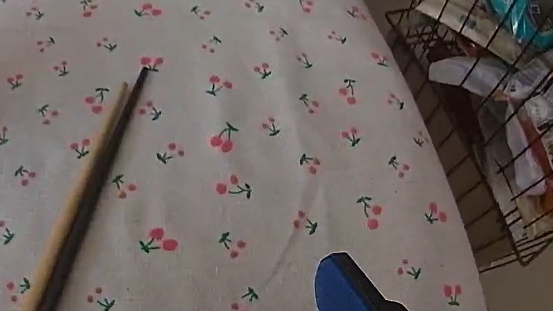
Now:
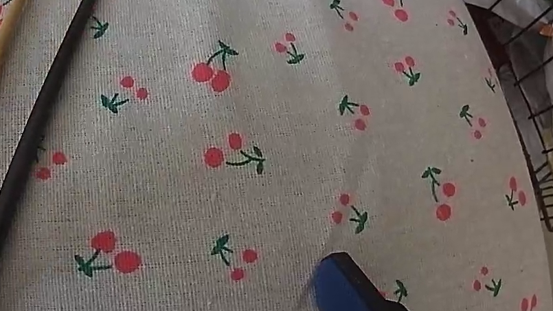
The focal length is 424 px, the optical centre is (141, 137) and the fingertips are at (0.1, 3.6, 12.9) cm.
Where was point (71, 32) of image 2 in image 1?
[139, 116]
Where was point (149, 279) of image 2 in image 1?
[181, 255]
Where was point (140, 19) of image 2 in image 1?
[180, 110]
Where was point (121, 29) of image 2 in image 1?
[169, 116]
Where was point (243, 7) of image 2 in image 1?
[243, 101]
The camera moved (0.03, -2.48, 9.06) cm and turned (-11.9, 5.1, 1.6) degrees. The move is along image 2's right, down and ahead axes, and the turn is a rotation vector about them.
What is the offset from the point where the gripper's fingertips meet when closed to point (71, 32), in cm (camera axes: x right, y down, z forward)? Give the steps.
In image 1: (139, 116)
Lens distortion: too large to triangulate
Depth ≈ 13.5 cm
Right of the camera = (x - centre x) * depth / focal length = (71 - 141) * 13.5 / 424 = -2.2 cm
Down from the camera = (y - centre y) * depth / focal length = (32 - 137) * 13.5 / 424 = -3.3 cm
From the fingertips = (right, down, depth) - fingertips = (-2.2, -3.3, 13.5) - (0.1, 3.6, 12.9) = (-2.3, -6.9, 0.6) cm
Between the fingers? no
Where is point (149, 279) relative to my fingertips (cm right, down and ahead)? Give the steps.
In image 1: (181, 255)
Lens distortion: small
With the camera's turn undone = (181, 255) rotated by (11.9, -5.1, -1.6) degrees = (144, 163)
Disparity in y = 163 - 279 = -116 px
Pixels from centre = 163 - 137 = 26 px
Depth = (focal length * move down - pixels from centre * move ahead) / disparity = (424 * (-2.48) - 26 * 9.06) / (-116) = (-1051.52 - 235.56) / (-116) = -1287.08 / (-116) = 11.1 cm
Right of the camera = (x - centre x) * depth / focal length = (149 - 141) * 11.1 / 424 = 0.2 cm
Down from the camera = (y - centre y) * depth / focal length = (279 - 137) * 11.1 / 424 = 3.7 cm
From the fingertips = (right, down, depth) - fingertips = (0.2, 3.7, 11.1) - (0.1, 3.6, 12.9) = (0.1, 0.1, -1.8) cm
Between the fingers? yes
